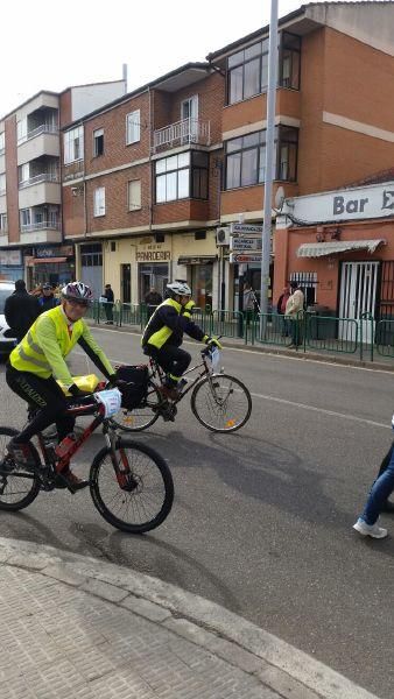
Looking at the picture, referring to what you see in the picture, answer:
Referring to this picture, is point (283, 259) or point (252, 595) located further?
point (283, 259)

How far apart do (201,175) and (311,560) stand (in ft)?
72.6

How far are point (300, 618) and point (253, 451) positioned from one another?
9.34 ft

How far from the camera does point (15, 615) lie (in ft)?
9.26

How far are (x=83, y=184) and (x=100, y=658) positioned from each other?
32.7 m

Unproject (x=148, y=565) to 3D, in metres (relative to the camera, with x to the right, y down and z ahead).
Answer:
(-0.30, 1.35, 3.54)

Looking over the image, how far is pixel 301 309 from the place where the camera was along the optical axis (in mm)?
15305

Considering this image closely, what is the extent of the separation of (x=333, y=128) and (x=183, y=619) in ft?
64.4

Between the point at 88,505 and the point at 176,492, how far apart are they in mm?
732

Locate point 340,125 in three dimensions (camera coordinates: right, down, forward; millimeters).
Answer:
(5034, -7847, 19797)

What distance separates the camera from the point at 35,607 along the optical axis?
290cm

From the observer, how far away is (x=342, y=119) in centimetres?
1981

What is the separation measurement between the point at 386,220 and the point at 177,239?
12.5 m

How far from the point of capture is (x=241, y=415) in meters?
6.68

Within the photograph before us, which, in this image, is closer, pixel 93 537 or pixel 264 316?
pixel 93 537

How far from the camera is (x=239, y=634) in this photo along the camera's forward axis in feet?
9.23

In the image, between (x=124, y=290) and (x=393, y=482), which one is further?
(x=124, y=290)

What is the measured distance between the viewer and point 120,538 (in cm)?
392

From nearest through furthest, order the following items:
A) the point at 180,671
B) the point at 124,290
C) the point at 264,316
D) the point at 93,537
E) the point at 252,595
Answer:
1. the point at 180,671
2. the point at 252,595
3. the point at 93,537
4. the point at 264,316
5. the point at 124,290

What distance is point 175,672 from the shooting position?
2.46 meters

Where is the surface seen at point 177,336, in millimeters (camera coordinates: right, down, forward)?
(-227, -158, 6688)

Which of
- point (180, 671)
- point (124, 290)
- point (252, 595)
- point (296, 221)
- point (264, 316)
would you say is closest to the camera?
point (180, 671)

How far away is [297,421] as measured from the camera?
23.4ft
